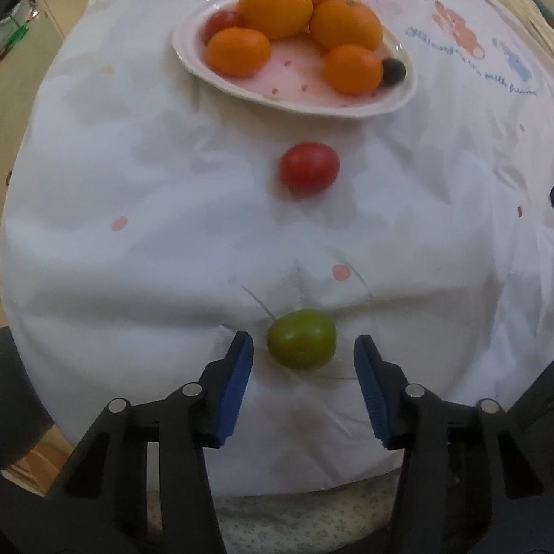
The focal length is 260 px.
Input: To get to the green tomato at (x=301, y=339), does the dark fruit at (x=394, y=68) need to travel up or down in the frame?
Output: Down.
Input: Is the green tomato at (x=301, y=339) under 6 centimeters across? Answer yes or no.
Output: Yes.
Input: Which way must the dark fruit at (x=394, y=68) move to reach the small red tomato at (x=309, y=166), left or right?
Output: Left.
Input: Compared with the small red tomato at (x=309, y=166), is the dark fruit at (x=394, y=68) down or up in the picture?
Output: Up.
Input: To reach the white plate at (x=290, y=83) in this image, which way should the green tomato at (x=301, y=339) go vertically?
Output: Up.
Input: For the green tomato at (x=301, y=339), the stationary target, which direction must the dark fruit at (x=394, y=68) be moved horizontally in the image?
Output: Left.
Input: What horizontal direction, left or right, takes the white plate at (x=290, y=83) to the dark fruit at (x=394, y=68) in this picture?
Output: Right.
